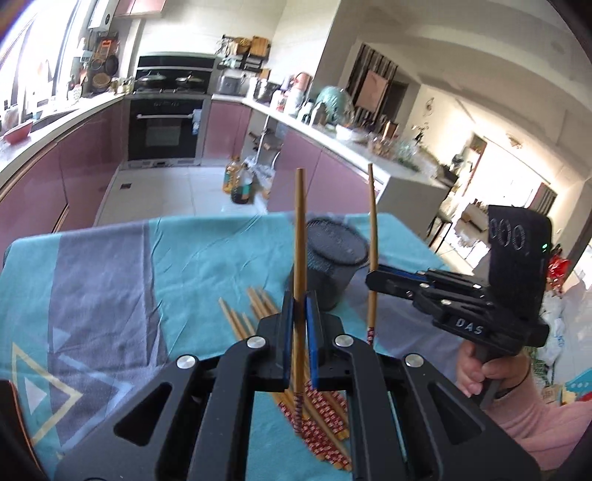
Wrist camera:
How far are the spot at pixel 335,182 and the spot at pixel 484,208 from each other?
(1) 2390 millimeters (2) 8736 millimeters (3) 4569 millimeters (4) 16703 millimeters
(3)

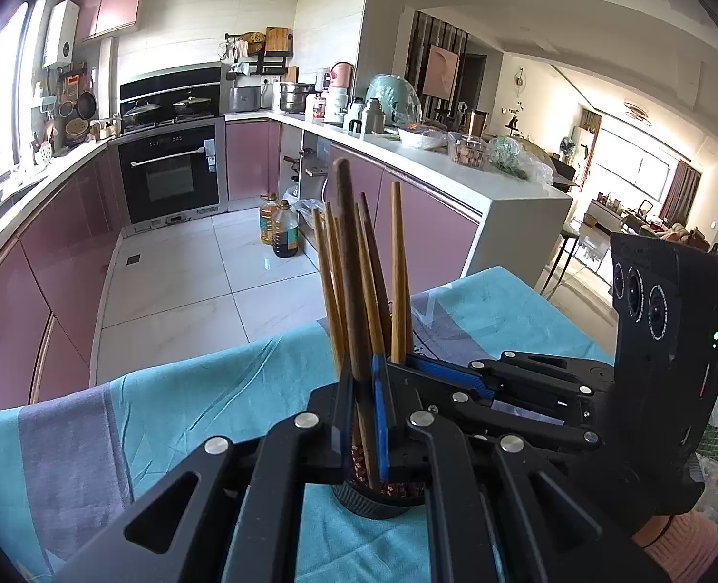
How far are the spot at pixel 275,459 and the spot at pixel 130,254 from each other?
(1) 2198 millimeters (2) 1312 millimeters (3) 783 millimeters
(1)

